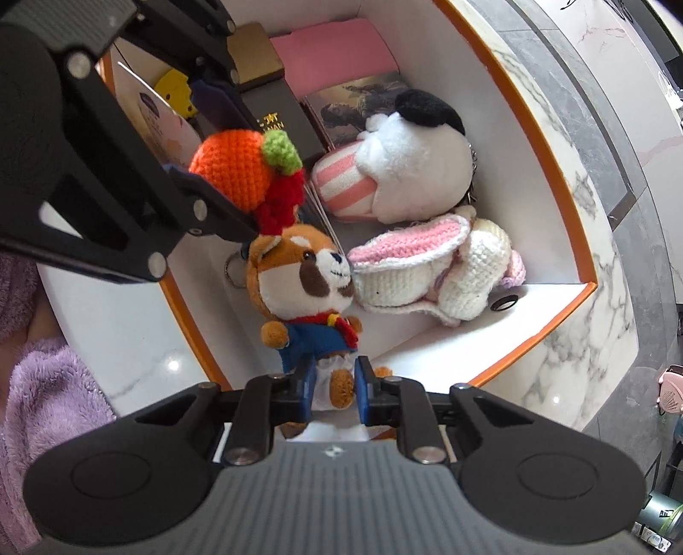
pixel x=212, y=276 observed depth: 22.4 centimetres
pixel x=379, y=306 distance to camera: 22.1 centimetres
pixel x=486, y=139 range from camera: 18.6 centimetres
